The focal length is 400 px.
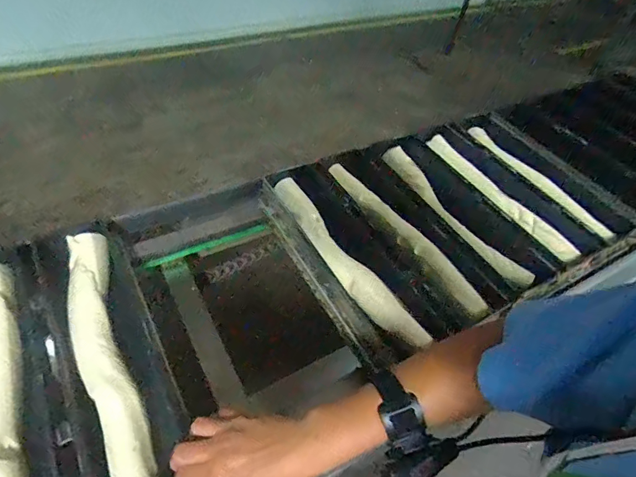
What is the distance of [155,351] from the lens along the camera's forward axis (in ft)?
1.682

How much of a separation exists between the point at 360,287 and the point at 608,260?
44.0cm

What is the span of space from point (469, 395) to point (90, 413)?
0.389m

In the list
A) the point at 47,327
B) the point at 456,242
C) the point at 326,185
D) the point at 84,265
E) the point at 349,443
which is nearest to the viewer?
the point at 349,443

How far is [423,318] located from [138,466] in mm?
378

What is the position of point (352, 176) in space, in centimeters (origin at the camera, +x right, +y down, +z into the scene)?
(6.4, -11.2, 73.0)

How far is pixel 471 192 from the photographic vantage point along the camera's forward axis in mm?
705

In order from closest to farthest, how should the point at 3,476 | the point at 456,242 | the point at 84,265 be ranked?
the point at 3,476 < the point at 84,265 < the point at 456,242

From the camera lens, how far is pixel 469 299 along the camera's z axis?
57.8 centimetres

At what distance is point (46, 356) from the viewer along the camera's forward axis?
1.483ft

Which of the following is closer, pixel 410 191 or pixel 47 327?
pixel 47 327

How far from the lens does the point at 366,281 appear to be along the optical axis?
1.914 feet

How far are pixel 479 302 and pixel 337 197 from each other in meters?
0.273

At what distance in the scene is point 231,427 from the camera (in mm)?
372

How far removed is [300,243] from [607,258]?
0.517 meters

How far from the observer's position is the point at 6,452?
0.399 meters

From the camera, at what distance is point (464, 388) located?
1.238ft

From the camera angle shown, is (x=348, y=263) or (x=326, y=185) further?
(x=326, y=185)

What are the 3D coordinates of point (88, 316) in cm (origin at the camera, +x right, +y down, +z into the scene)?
(-28.2, 9.6, 49.2)

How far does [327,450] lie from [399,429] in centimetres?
6.5

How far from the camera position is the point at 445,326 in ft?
1.770

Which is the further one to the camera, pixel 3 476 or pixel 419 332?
pixel 419 332

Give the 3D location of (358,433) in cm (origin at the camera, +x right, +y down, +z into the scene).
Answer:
(3.6, 16.9, 34.7)
